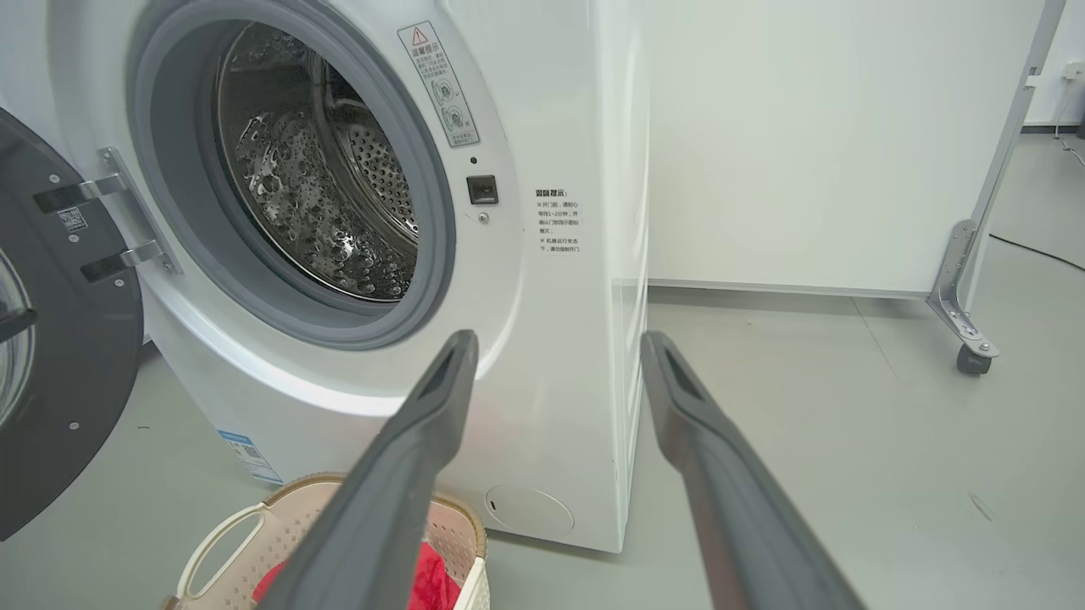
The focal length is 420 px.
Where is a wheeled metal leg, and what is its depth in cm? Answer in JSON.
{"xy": [977, 352], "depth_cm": 68.9}
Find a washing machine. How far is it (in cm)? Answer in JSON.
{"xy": [356, 162], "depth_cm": 76.6}
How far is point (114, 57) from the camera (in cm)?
33.5
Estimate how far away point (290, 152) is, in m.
0.66
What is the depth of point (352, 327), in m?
0.43
